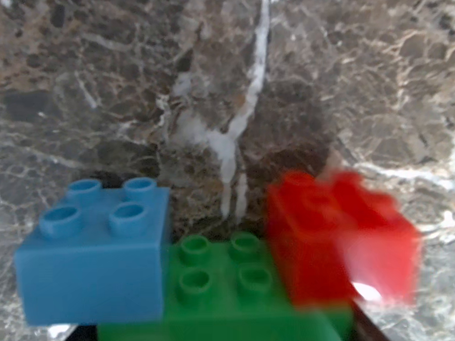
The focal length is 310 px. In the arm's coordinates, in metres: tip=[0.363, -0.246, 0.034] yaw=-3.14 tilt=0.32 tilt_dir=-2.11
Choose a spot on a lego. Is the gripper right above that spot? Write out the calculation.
Lego: pixel (215, 300)
Spot straight below the gripper: (220, 312)
Error right in the image: about -0.004 m
Error up in the image: about 0.015 m
Image right, in the arm's axes = (cos(yaw), sin(yaw)) = (cos(-3.14), sin(-3.14)) = (-1.000, -0.002)
Image up, in the arm's axes = (-sin(yaw), cos(yaw)) = (0.002, -1.000)
Move = error right * image right + error up * image up = -0.004 * (-1.000, -0.002) + 0.015 * (0.002, -1.000) = (0.004, -0.015) m
Target = tip + move = (0.363, -0.246) + (0.004, -0.015) = (0.367, -0.261) m
Distance to move = sqrt(0.004^2 + (-0.015)^2) = 0.016 m
Lined up (within 0.02 m)? 0.016 < 0.02, so yes
